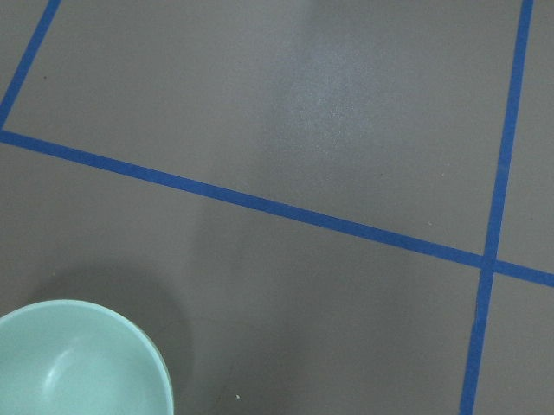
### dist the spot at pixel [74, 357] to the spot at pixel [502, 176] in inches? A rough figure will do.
About 14 inches

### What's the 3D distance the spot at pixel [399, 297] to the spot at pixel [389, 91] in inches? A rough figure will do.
About 7 inches

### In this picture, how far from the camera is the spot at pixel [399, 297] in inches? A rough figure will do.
About 12 inches

